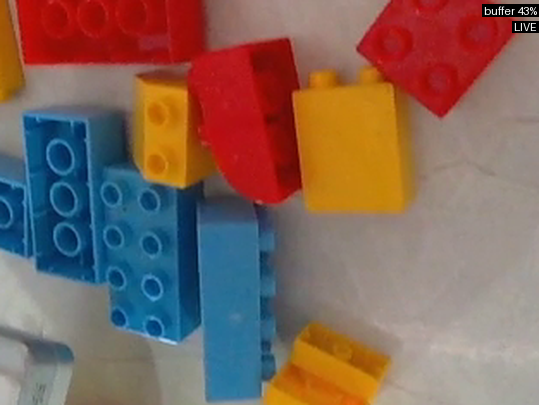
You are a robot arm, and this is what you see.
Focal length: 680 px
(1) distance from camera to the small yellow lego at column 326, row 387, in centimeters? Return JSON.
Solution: {"result_cm": 22.6}
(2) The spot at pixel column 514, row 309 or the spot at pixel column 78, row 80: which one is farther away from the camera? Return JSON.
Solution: {"result": "spot at pixel column 78, row 80"}
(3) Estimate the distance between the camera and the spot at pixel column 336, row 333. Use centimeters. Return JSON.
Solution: {"result_cm": 24.0}
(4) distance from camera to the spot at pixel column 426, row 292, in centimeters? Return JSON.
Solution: {"result_cm": 22.2}
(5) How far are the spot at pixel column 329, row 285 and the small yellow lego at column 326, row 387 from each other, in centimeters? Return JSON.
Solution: {"result_cm": 3.4}
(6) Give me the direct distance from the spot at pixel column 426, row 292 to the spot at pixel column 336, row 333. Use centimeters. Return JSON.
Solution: {"result_cm": 3.7}
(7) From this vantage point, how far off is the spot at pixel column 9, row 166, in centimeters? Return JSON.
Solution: {"result_cm": 27.0}
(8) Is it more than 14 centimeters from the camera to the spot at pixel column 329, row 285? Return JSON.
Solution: {"result": true}
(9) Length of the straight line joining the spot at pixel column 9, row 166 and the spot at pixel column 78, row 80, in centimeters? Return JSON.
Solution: {"result_cm": 4.7}
